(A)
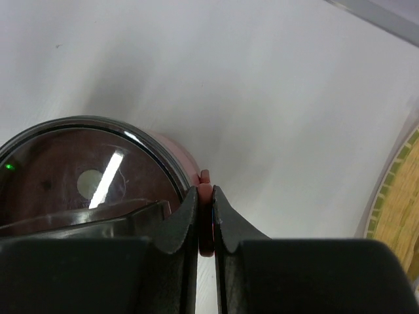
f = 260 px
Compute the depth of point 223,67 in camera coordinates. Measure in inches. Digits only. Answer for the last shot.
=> 12.9
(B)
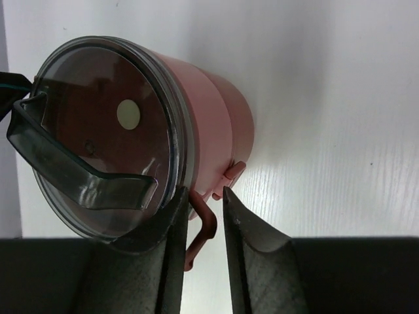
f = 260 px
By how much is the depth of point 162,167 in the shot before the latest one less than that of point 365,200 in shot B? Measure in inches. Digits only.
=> 4.0
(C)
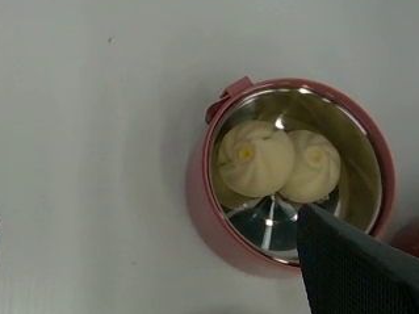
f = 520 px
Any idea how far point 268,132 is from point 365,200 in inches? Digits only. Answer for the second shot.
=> 4.8
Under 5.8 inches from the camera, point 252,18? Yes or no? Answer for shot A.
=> no
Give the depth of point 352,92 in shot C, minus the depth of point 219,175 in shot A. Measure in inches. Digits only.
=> 6.0
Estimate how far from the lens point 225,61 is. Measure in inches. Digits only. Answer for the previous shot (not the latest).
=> 12.2
